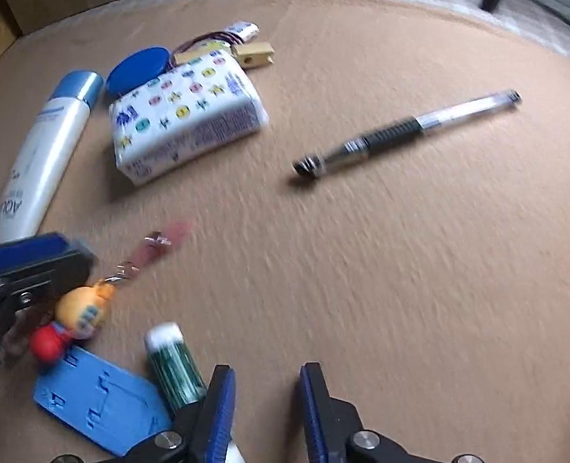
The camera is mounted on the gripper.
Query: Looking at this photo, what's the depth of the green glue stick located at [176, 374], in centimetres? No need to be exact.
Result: 12
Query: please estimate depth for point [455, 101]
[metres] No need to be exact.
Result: 0.17
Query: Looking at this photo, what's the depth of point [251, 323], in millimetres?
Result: 134
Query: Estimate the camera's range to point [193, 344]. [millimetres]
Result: 134
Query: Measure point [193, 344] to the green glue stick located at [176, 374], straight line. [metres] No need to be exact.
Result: 0.02
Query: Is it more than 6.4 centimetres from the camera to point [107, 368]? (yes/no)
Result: Yes
